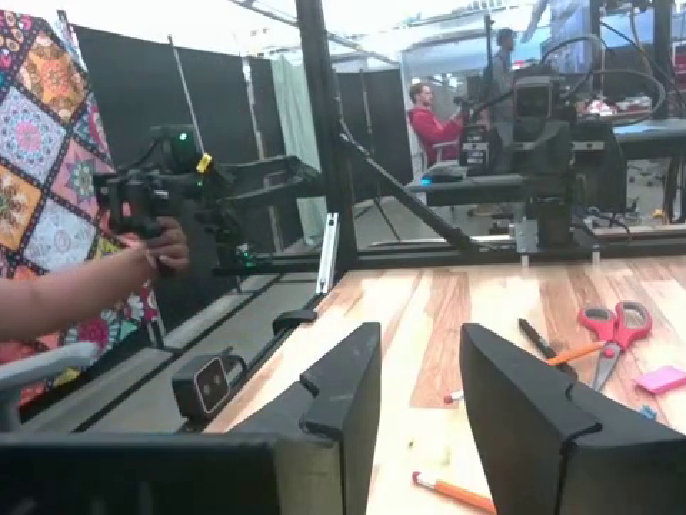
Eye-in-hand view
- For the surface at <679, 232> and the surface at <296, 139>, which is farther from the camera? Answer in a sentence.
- Of the surface at <679, 232> and the surface at <296, 139>, the more remote from the camera is the surface at <296, 139>.
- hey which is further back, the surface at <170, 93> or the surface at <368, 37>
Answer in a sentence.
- Of the surface at <170, 93> and the surface at <368, 37>, the one sitting further away is the surface at <368, 37>.
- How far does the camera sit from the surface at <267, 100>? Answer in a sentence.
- The distance from the camera to the surface at <267, 100> is 11.9 ft.
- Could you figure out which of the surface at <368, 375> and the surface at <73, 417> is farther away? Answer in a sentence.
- Comparing how far the surface at <368, 375> and the surface at <73, 417> are from the camera, the farther is the surface at <73, 417>.
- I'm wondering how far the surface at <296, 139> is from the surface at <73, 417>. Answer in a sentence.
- The straight-line distance between the surface at <73, 417> and the surface at <296, 139> is 7.8 ft.
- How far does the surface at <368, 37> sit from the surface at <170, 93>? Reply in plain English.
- Straight-line distance, the surface at <170, 93> to the surface at <368, 37>: 6.6 ft.
